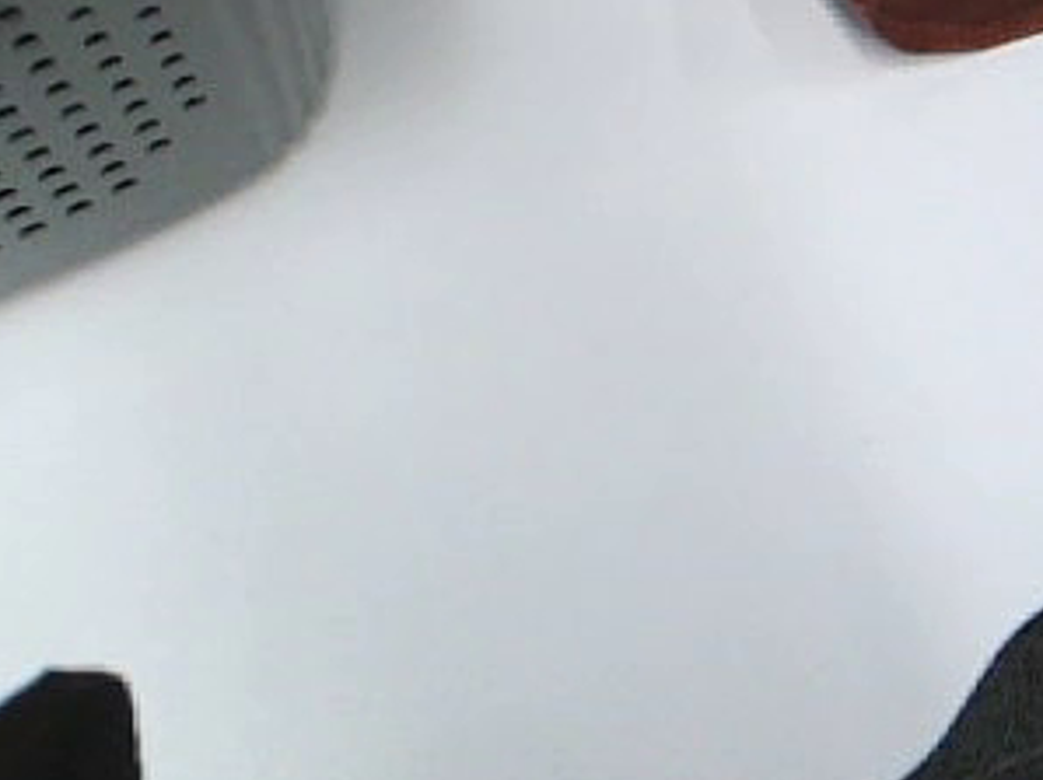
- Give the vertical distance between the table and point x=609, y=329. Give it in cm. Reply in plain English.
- Measured up from the table, point x=609, y=329 is at 0.0 centimeters.
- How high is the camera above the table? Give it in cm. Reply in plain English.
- The camera is 38.8 centimeters above the table.
